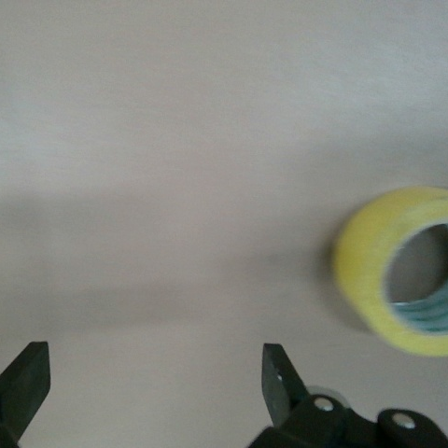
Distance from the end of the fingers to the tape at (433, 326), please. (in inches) 8.0
